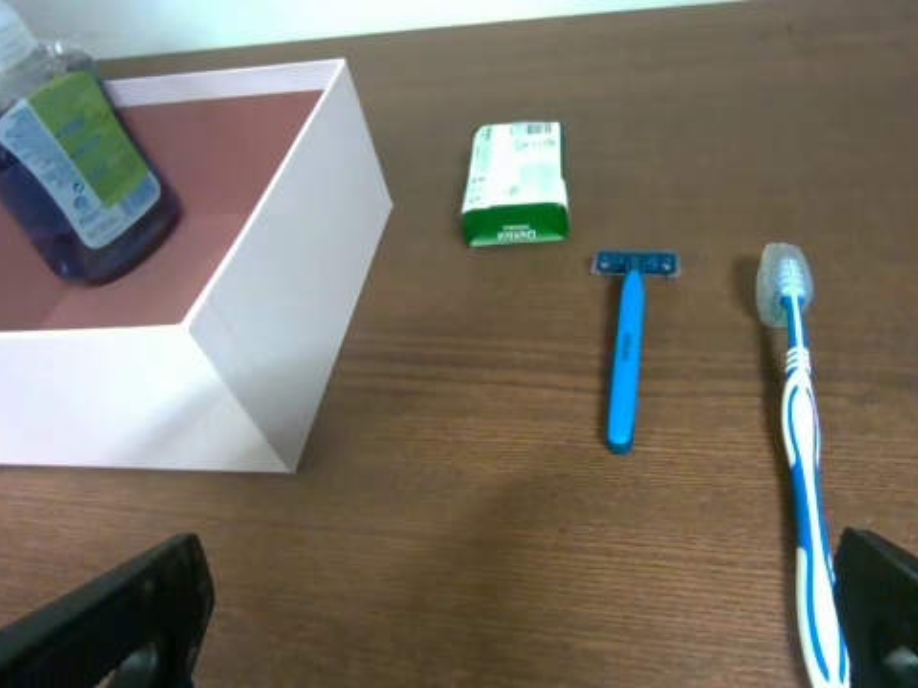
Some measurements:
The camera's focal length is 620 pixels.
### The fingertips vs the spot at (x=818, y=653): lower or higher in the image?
Higher.

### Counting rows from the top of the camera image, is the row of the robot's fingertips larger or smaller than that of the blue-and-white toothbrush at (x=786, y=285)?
Larger.

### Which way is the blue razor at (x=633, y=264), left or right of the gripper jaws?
Right.

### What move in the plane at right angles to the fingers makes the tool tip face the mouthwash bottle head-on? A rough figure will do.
Left 23 cm and up 5 cm.

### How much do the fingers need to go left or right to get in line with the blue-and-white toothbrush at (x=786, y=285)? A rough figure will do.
Right 12 cm.

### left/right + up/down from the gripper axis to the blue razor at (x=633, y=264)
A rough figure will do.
Right 6 cm and down 2 cm.

